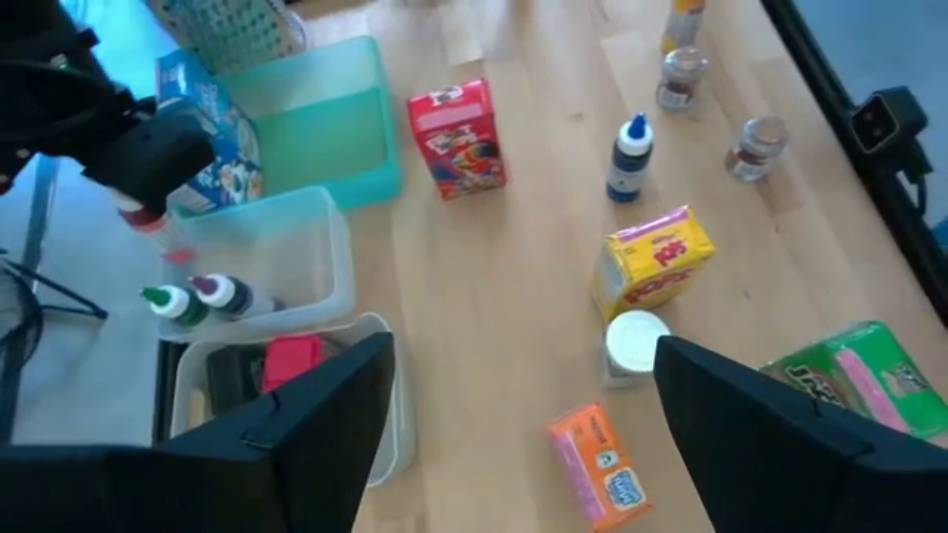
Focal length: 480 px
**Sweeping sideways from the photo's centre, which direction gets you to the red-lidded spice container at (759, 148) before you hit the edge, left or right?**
Right

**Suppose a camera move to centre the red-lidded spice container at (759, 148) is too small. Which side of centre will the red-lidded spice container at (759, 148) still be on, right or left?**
Right

